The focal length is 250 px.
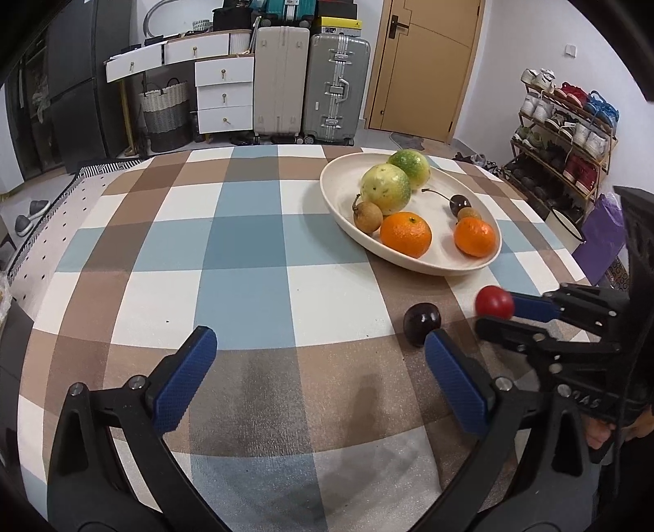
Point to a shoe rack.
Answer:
(567, 135)

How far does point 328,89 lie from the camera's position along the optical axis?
1458 mm

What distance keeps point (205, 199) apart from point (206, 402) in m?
0.22

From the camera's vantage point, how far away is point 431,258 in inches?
9.39

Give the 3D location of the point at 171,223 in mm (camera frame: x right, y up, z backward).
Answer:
(-161, 36, -236)

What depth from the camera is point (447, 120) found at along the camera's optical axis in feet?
7.92

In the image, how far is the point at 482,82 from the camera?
74.73 inches

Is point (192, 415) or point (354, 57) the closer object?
point (192, 415)

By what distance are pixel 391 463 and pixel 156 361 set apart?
6.67 inches

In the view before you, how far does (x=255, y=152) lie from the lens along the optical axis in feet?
1.21

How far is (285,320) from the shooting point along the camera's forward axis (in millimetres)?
179

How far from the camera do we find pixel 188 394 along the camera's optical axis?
76mm

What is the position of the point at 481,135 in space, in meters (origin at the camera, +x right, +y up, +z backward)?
(1.820, 1.368, -2.168)

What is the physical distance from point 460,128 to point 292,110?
2.27m

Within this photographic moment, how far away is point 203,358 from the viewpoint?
93 millimetres

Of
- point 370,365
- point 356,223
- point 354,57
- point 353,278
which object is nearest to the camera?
point 370,365

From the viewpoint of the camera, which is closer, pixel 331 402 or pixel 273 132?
pixel 331 402

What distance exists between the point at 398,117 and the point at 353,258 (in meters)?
2.71
